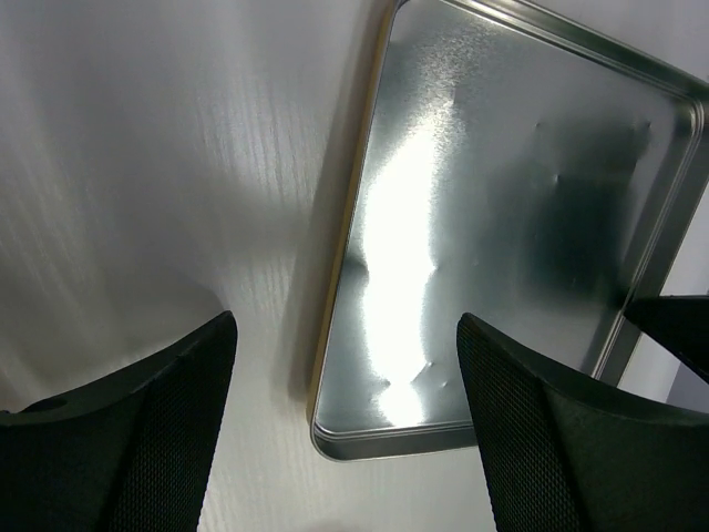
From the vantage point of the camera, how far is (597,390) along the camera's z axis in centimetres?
8.2

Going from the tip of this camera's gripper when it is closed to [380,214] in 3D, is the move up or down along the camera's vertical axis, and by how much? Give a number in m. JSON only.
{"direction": "up", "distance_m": 0.039}

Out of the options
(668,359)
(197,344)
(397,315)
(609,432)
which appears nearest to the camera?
(609,432)

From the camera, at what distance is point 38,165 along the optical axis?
0.11 metres

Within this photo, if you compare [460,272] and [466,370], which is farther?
[460,272]

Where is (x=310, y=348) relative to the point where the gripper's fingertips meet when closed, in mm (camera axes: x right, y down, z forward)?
(-15, 14, 28)

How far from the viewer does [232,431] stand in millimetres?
171

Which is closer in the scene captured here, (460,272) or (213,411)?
(213,411)

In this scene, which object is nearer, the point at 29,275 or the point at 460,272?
the point at 29,275

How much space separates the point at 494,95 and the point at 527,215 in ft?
0.19

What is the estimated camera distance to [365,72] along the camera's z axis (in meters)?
0.14

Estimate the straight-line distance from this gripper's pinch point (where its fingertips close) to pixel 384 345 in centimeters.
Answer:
5.2

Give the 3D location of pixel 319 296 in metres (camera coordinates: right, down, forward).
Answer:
(-0.014, 0.011, 0.169)

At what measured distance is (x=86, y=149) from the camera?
11.2 centimetres

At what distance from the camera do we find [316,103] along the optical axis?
0.14 metres

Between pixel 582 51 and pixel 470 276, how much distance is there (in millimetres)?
107

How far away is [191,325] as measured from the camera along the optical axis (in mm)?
145

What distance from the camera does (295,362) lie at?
17.5 centimetres

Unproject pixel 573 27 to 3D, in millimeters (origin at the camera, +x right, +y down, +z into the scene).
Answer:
(89, -98, 175)

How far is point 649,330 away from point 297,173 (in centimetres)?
20.5

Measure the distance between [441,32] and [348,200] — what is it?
0.07 m

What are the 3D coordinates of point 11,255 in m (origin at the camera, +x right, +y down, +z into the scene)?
(-0.089, -0.003, 0.111)

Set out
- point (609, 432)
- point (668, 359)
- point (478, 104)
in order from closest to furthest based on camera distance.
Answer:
point (609, 432)
point (478, 104)
point (668, 359)

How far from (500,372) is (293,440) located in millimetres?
120

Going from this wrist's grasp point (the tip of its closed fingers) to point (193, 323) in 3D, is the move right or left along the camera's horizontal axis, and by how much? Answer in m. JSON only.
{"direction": "left", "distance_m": 0.051}

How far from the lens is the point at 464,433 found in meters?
0.24

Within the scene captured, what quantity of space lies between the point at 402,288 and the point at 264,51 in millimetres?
106
